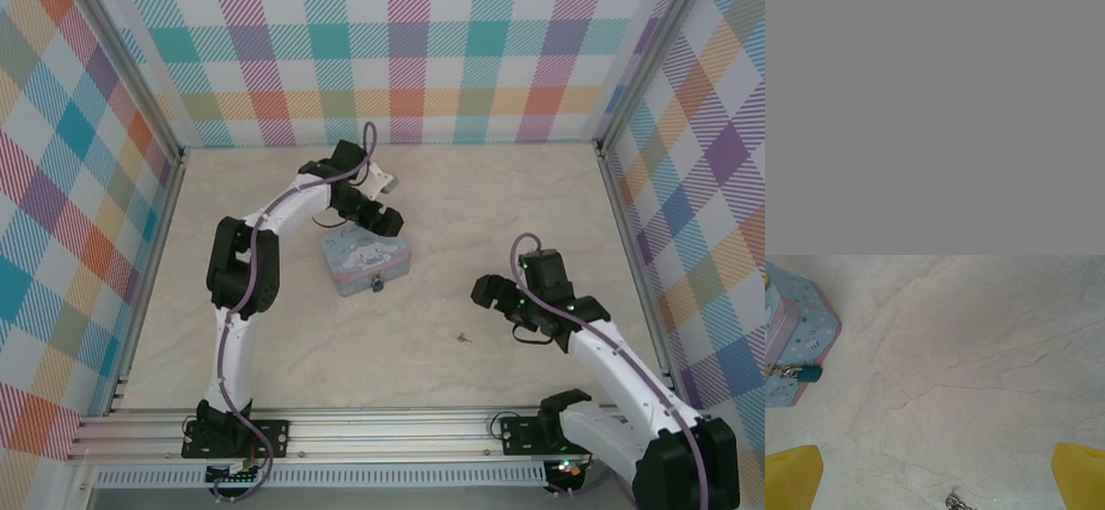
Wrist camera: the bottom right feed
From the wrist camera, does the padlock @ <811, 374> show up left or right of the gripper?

left

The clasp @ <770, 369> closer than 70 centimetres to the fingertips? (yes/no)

Yes

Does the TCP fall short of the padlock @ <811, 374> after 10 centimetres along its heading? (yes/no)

Yes

